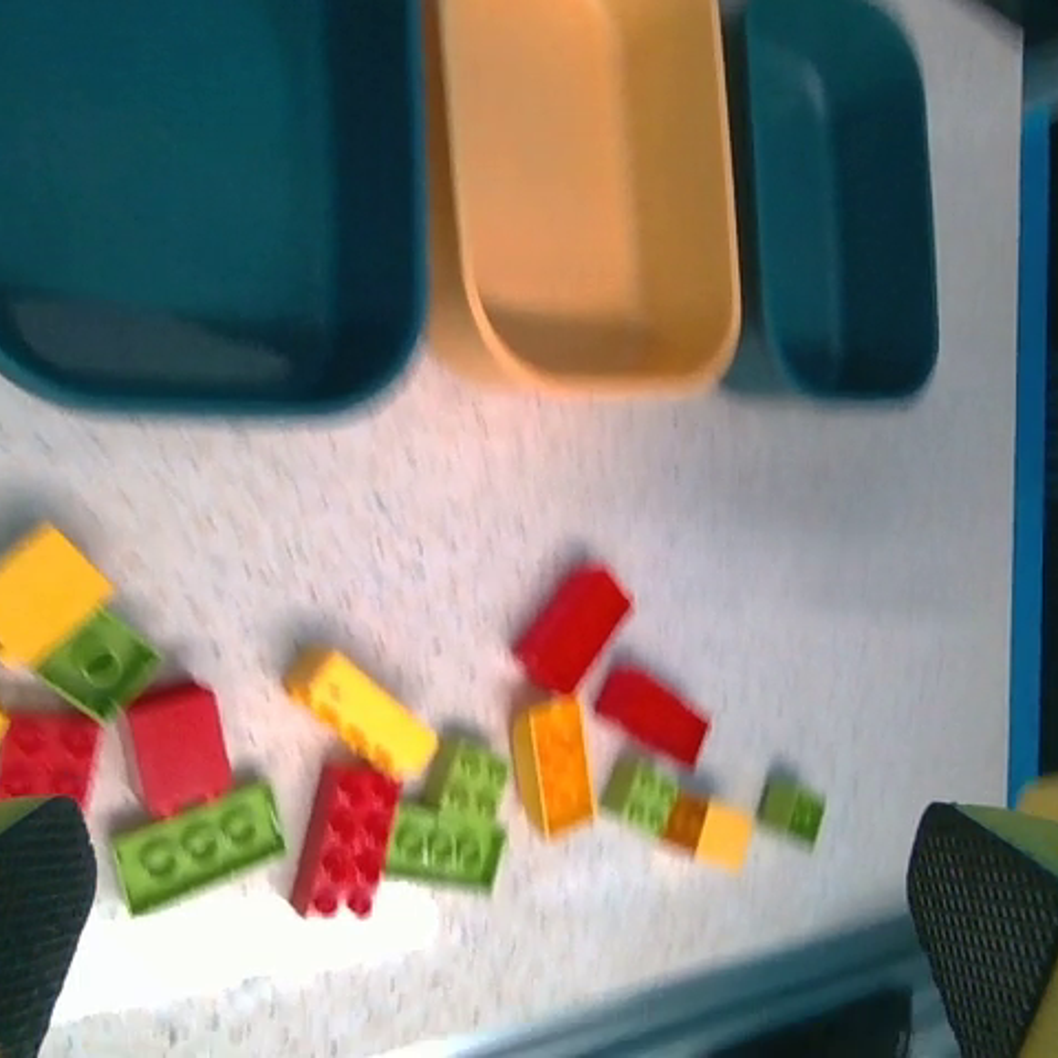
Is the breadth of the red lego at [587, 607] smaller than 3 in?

yep

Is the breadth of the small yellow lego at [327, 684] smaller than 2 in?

yep

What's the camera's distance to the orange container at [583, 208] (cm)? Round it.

The camera is 46 cm from the orange container at [583, 208].

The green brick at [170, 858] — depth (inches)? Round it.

13 in or so.

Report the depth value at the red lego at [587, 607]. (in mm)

Roughly 432 mm from the viewpoint.

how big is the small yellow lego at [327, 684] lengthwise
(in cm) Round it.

close to 7 cm

